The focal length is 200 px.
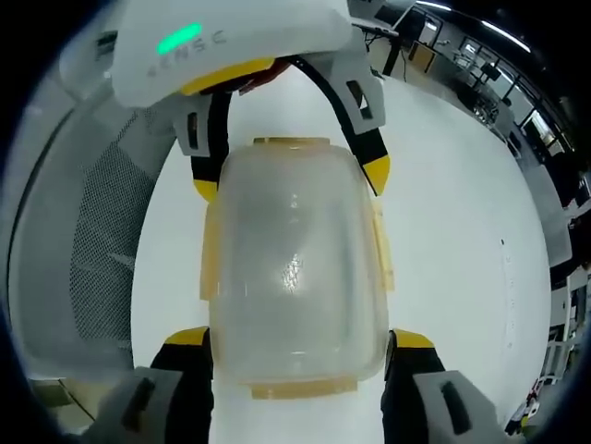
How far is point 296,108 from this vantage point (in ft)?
0.87

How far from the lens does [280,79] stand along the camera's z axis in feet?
1.01

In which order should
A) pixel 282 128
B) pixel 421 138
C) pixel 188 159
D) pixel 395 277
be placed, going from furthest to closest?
1. pixel 421 138
2. pixel 282 128
3. pixel 188 159
4. pixel 395 277

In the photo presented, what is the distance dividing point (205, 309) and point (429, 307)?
24.2 centimetres

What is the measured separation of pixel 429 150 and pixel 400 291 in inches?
10.24

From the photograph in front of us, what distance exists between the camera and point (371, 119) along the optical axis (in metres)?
0.09

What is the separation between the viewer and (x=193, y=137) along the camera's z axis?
104mm

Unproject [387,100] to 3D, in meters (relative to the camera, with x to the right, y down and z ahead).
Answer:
(0.193, -0.291, 0.308)

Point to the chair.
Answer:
(88, 240)

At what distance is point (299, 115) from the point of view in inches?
10.23

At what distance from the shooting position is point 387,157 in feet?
0.36

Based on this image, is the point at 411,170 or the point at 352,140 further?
the point at 411,170

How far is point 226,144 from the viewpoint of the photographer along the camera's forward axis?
0.415 feet

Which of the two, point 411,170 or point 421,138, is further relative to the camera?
point 421,138

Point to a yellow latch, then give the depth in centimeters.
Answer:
(300, 388), 8.7 centimeters

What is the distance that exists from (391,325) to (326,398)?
0.327 feet

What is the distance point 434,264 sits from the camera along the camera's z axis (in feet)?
0.63

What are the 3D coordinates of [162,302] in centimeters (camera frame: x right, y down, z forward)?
(-14.1, 6.9, 16.1)

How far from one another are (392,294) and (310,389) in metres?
0.13
